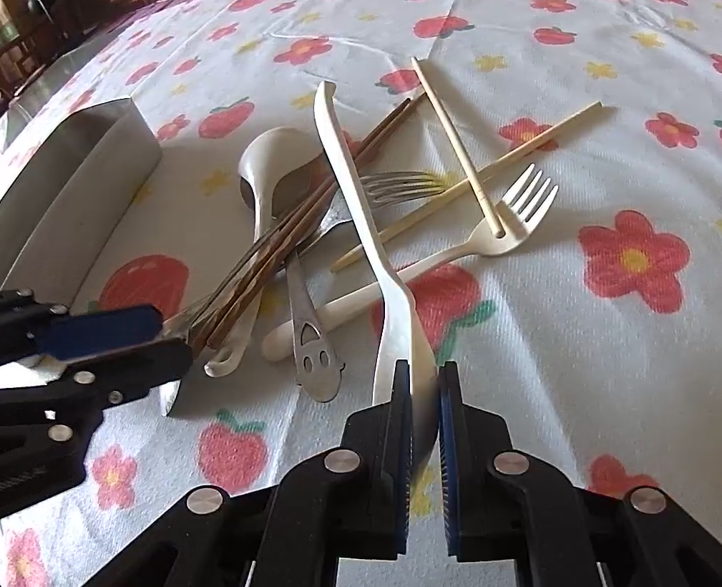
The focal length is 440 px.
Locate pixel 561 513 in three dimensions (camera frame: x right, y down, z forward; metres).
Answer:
(0.033, 0.038, 0.063)

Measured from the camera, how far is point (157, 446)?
0.603 feet

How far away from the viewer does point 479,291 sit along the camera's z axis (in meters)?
0.18

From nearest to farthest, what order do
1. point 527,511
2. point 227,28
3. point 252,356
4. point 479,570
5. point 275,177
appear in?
1. point 527,511
2. point 479,570
3. point 252,356
4. point 275,177
5. point 227,28

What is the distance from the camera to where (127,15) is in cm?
133.9

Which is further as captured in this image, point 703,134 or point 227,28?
point 227,28

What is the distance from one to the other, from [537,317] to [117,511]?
8.41 inches

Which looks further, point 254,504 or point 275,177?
point 275,177

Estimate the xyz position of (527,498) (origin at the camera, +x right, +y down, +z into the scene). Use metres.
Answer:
(0.028, 0.037, 0.069)

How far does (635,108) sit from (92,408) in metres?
0.32

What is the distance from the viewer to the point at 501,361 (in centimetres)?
16.5

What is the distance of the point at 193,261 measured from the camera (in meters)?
0.24

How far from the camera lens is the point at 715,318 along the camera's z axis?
0.14 metres

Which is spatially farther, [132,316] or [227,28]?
[227,28]

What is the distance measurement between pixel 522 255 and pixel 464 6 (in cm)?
30.3

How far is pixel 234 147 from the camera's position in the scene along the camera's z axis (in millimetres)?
294

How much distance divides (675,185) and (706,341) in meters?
0.09

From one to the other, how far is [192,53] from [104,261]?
319mm

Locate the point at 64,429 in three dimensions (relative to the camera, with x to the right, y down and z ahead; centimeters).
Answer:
(-9.0, 4.1, 10.5)

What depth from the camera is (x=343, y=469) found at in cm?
8.0

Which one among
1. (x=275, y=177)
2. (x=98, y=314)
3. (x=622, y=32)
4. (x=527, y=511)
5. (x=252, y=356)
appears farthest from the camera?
(x=622, y=32)

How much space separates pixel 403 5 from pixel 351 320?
0.35 m

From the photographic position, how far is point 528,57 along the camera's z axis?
0.28 metres
